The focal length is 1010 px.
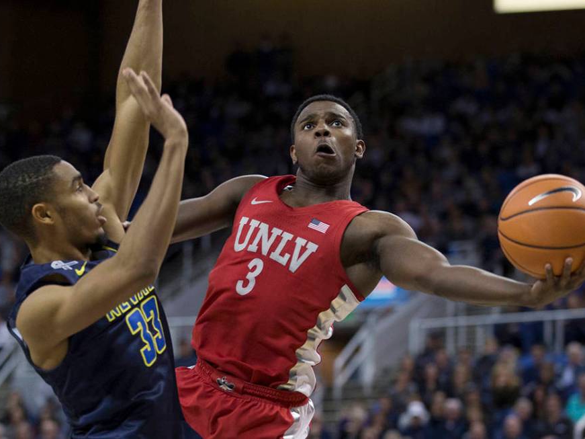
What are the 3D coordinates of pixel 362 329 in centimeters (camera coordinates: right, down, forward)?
(97, 152, 1403)

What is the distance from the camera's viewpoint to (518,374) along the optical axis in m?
10.6

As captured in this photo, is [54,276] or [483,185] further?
[483,185]

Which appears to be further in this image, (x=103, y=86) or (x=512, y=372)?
(x=103, y=86)

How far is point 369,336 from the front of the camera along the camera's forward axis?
521 inches

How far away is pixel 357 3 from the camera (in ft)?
67.8

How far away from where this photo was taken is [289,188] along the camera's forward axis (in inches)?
175

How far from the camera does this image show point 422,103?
18370mm

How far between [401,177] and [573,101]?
3.14 metres

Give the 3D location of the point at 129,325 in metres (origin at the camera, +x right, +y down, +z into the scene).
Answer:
(-0.54, 0.35, 3.36)

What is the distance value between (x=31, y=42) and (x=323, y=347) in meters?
9.98

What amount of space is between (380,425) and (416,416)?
1.38 ft

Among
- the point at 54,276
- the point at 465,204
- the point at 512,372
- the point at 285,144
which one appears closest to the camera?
the point at 54,276

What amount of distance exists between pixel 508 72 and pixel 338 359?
287 inches

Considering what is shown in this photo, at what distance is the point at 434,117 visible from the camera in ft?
58.2

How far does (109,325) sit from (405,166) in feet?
43.7

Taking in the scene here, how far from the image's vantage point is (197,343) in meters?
4.23

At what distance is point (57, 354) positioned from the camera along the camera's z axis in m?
3.16

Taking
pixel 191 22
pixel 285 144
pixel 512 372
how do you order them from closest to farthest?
pixel 512 372 → pixel 285 144 → pixel 191 22

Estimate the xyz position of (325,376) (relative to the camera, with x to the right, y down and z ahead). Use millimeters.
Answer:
(479, 2276, 14666)

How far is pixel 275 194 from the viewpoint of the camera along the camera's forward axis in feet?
14.3

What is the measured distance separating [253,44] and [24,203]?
60.0ft

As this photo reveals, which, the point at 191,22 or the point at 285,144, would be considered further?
the point at 191,22
